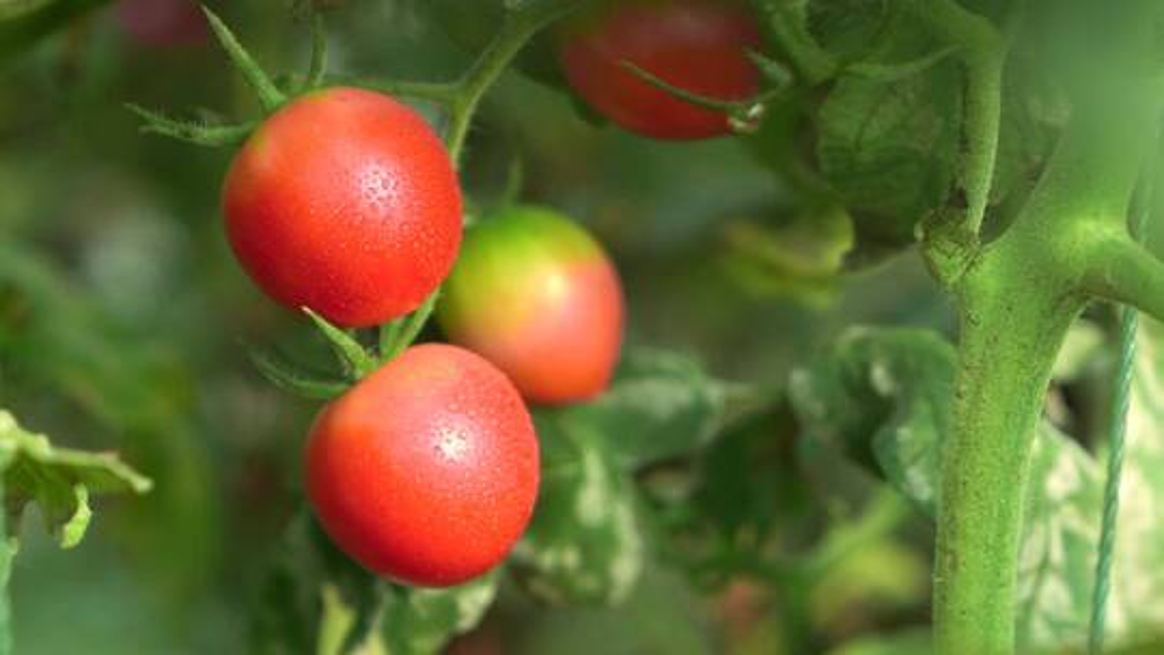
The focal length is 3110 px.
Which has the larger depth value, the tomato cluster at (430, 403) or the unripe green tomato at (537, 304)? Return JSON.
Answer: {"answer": "unripe green tomato"}
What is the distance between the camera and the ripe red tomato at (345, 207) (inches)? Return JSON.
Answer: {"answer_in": 15.2}
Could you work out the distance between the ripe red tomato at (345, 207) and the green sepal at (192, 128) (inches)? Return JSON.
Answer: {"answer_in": 0.9}
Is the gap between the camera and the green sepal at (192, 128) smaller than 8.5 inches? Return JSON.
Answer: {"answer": false}
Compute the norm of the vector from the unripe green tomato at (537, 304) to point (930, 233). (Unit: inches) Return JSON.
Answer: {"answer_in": 3.4}
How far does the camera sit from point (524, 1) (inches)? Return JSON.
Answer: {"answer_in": 15.9}
